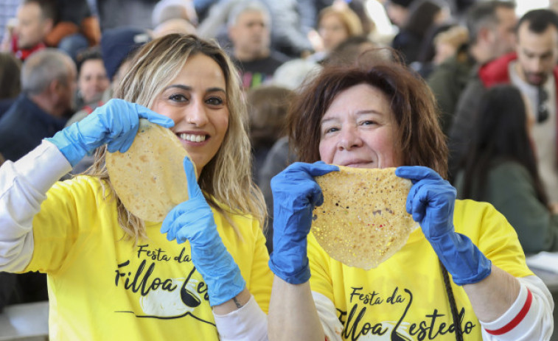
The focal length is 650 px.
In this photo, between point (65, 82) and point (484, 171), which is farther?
point (65, 82)

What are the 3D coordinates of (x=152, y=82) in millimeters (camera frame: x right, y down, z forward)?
(-325, -226, 1671)

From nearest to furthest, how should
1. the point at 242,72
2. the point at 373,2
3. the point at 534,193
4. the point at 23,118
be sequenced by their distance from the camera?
the point at 534,193 → the point at 23,118 → the point at 242,72 → the point at 373,2

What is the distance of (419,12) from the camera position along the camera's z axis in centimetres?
504

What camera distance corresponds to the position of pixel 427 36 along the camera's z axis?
16.2ft

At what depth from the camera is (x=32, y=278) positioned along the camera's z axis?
8.44ft

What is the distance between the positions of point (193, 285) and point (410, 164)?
0.66 meters

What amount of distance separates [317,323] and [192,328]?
1.00 feet

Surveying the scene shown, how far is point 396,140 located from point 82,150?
2.60 ft

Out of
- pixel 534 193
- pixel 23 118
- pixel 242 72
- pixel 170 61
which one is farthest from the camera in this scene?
pixel 242 72

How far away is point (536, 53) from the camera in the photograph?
3807mm

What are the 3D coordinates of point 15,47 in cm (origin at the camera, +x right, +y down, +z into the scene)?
(-211, -98, 518)

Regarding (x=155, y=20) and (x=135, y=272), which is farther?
(x=155, y=20)

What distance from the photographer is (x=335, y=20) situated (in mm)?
5098

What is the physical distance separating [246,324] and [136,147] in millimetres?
482

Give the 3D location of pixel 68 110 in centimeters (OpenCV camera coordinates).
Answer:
(-128, -37, 393)

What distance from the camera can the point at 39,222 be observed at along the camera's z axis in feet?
4.58

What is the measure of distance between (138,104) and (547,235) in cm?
196

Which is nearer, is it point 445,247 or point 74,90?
point 445,247

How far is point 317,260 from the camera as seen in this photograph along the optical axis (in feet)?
5.36

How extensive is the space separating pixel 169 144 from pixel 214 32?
12.6 feet

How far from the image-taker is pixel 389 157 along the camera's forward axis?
1.69m

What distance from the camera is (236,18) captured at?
4621 millimetres
